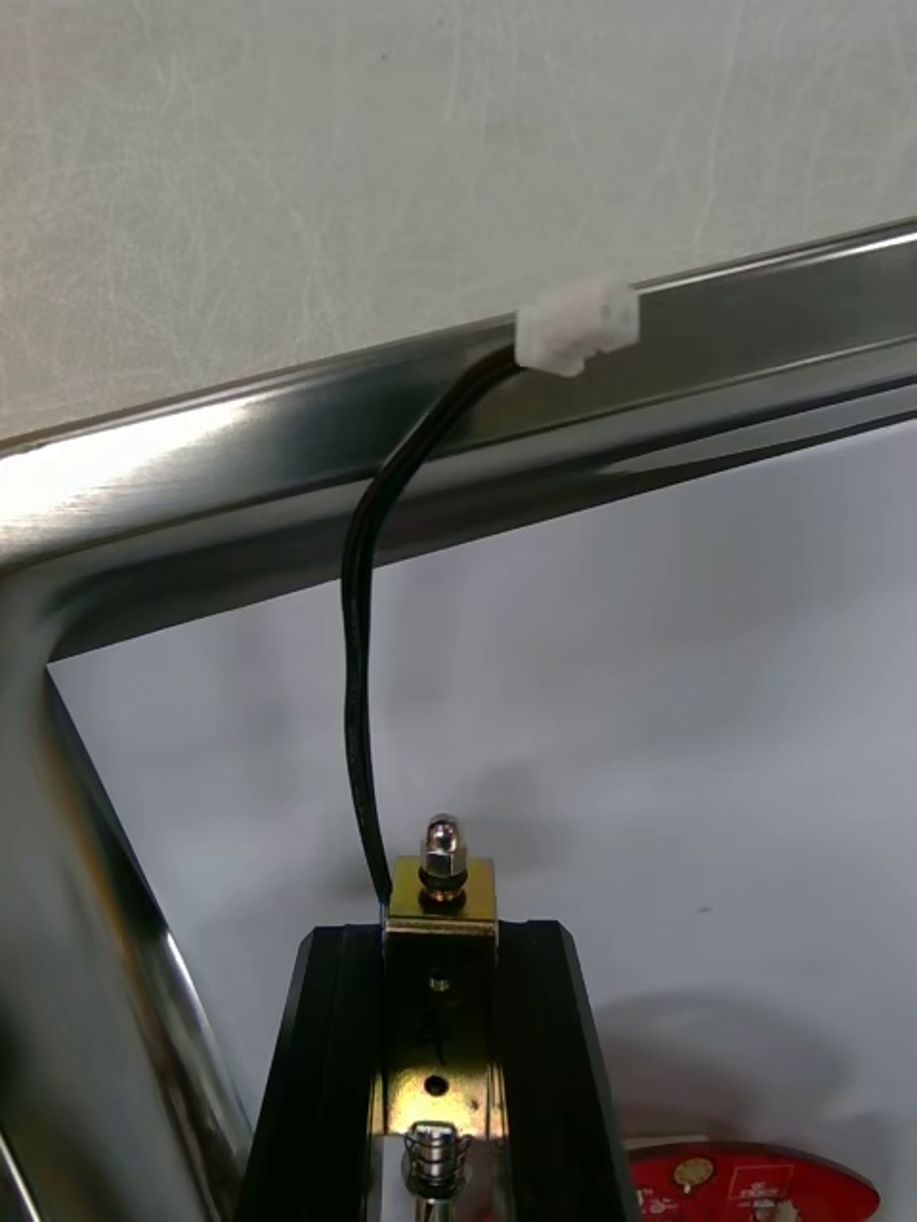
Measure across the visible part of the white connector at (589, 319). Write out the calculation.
True size ≈ 1.4 cm
Opposite edges: (514, 360), (637, 294)
Size in the image = √((637 - 514)² + (360 - 294)²) = 140 px
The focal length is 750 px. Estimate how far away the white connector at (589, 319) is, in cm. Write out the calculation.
Depth = focal length × true size / size in the image = 750 × 1.4 / 140 = 7.5 cm
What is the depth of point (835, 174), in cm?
10.5
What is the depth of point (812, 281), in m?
0.08
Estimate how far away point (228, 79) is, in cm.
9.5
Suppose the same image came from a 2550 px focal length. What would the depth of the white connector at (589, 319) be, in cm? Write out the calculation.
Depth = focal length × true size / size in the image = 2550 × 1.4 / 140 = 25.5 cm
